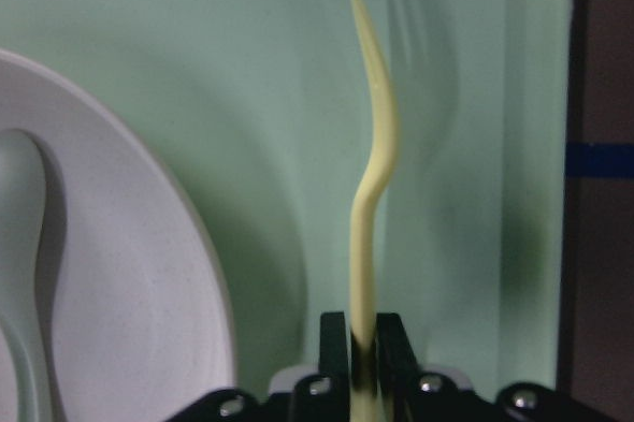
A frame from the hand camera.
**If the gripper moves 3.4 cm in the direction it points, is it still short of the plate @ <132, 301>, or not? Yes or no?**
no

**For a straight-on approach to the plate @ <132, 301>, what lateral and vertical repositioning does the gripper need first?**
Jog 8.2 cm to the left and 0.5 cm up.

